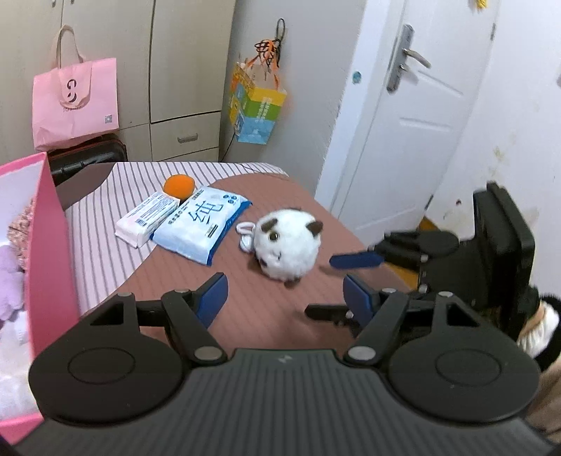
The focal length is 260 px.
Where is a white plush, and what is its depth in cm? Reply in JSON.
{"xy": [287, 238], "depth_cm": 24.1}
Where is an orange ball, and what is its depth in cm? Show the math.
Position in the image: (180, 186)
Endpoints: (175, 197), (184, 174)
Size in the image = √((184 - 175)² + (197 - 174)²) = 25 px
Physical size ≈ 3.2 cm
Depth = focal length · physical size / size in the image = 260 · 3.2 / 25 = 33.3 cm
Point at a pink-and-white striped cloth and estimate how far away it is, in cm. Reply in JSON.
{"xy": [104, 262], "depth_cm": 24.3}
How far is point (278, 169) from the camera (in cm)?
49.1
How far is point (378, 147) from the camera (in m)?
0.80
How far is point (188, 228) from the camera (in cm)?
29.0
